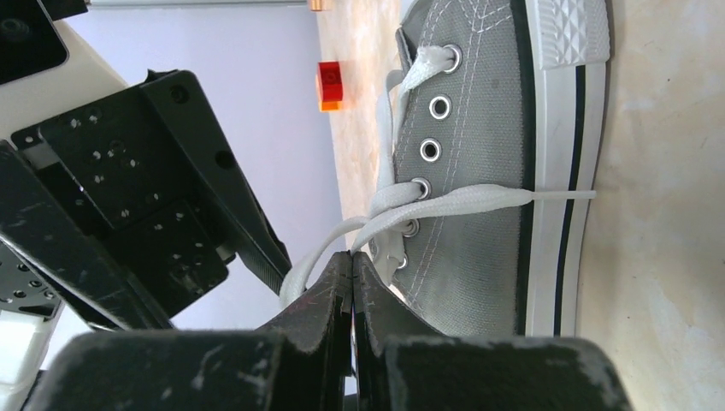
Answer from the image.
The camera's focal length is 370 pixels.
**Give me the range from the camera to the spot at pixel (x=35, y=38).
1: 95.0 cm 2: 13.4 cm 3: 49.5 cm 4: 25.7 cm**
2

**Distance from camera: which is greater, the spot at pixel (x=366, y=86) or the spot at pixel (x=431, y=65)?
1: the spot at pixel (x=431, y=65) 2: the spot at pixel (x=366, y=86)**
2

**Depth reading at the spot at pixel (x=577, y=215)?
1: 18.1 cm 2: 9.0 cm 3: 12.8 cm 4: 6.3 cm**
3

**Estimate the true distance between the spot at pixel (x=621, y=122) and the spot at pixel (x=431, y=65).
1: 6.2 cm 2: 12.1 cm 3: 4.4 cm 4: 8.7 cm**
1

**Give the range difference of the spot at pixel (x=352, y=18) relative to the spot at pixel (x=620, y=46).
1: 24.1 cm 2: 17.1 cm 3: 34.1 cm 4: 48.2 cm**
3

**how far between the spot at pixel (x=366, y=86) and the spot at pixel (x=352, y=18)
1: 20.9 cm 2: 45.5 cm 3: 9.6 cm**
3

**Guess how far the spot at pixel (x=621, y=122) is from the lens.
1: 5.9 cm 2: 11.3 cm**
2

